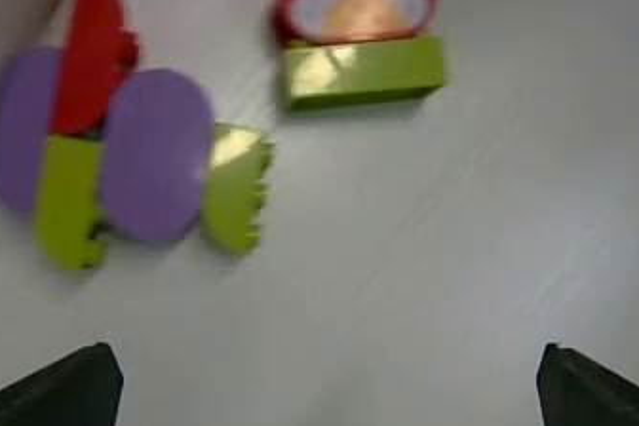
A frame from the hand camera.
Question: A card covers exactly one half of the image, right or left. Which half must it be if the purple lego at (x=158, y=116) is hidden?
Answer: left

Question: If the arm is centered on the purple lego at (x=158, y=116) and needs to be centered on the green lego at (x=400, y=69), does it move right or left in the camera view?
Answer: right

